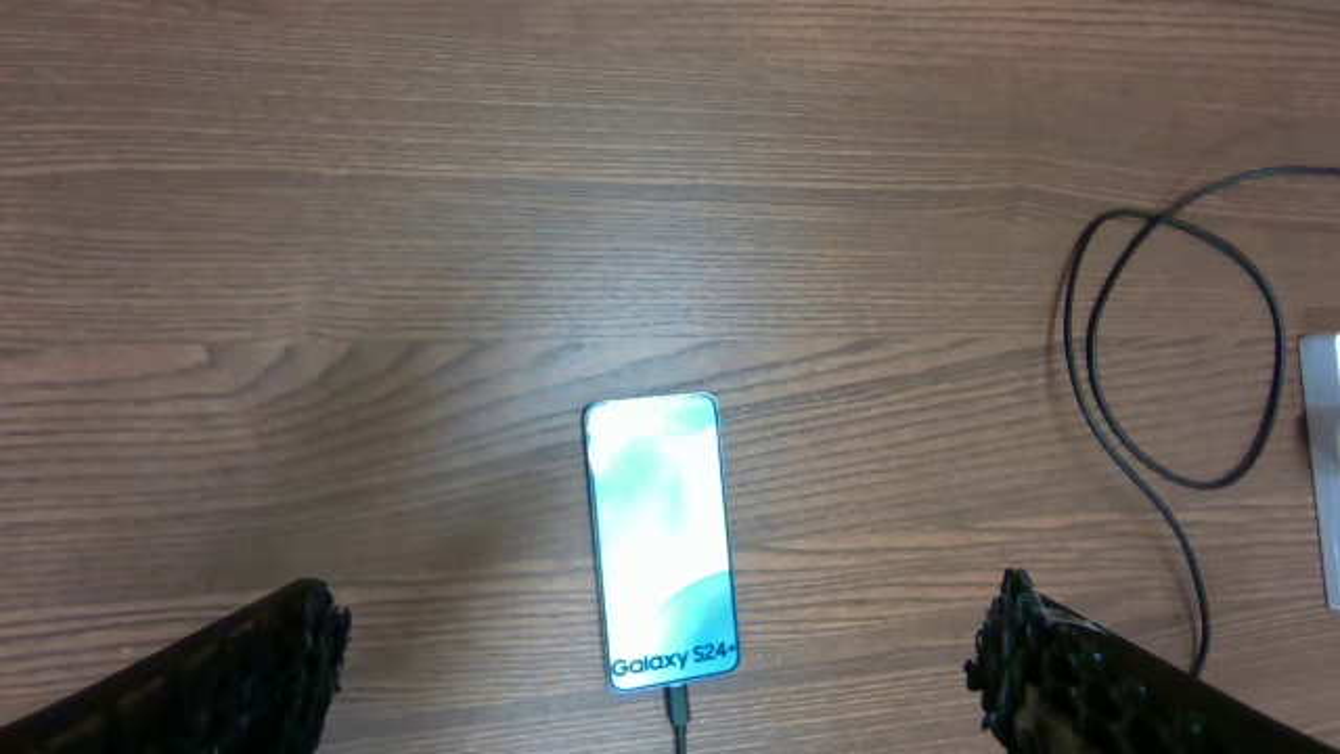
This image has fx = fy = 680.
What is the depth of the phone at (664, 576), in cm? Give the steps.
Real size ≈ 15.6 cm
Endpoints: (649, 399), (674, 682)
Apparent size = √((674 - 649)² + (682 - 399)²) = 284 px
Depth = focal length · real size / apparent size = 680 · 15.6 / 284 = 37.4 cm
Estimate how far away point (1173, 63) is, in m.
0.497
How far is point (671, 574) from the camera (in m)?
0.376
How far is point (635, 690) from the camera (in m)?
0.368
